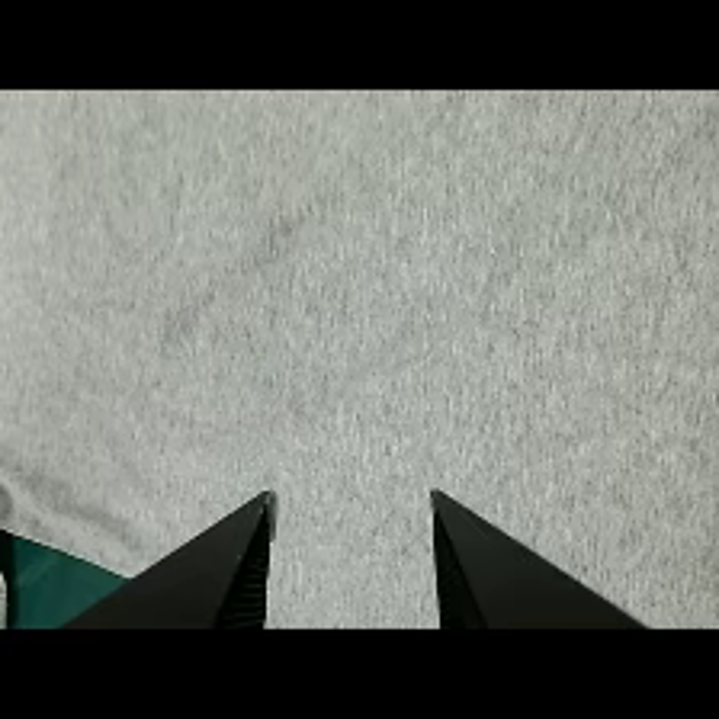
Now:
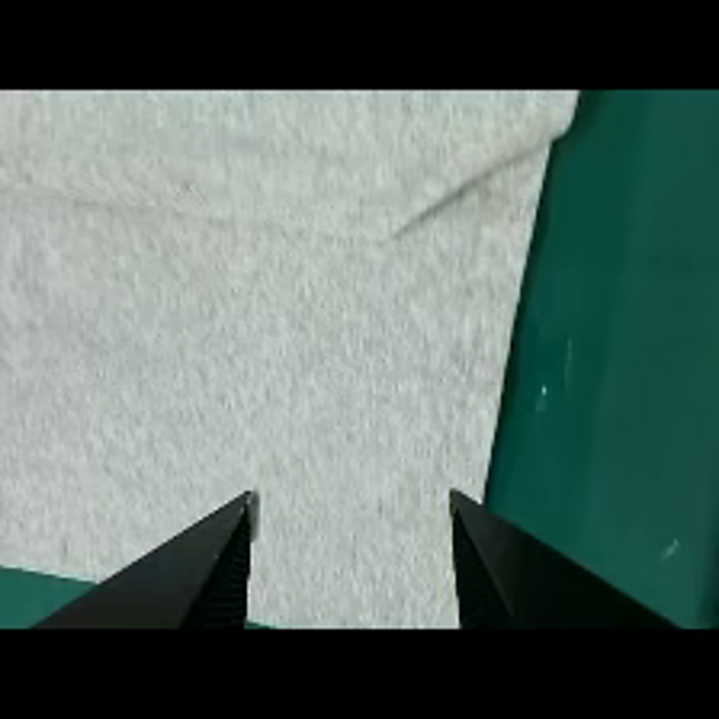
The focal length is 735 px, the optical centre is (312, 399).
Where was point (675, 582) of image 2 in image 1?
out of view
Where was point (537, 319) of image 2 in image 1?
out of view
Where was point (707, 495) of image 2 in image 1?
out of view
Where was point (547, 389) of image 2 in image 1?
out of view
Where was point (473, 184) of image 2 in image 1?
out of view
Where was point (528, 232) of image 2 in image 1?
out of view
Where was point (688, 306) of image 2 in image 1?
out of view
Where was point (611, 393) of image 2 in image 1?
out of view
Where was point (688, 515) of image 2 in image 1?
out of view
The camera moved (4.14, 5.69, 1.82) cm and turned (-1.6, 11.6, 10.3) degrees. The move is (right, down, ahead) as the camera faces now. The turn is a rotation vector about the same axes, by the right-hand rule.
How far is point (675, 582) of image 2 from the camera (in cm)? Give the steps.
Same point in image 1: out of view, so can't triangulate
Estimated depth: about 31.3 cm
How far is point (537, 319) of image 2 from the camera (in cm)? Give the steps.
Same point in image 1: out of view, so can't triangulate
Estimated depth: about 30.3 cm
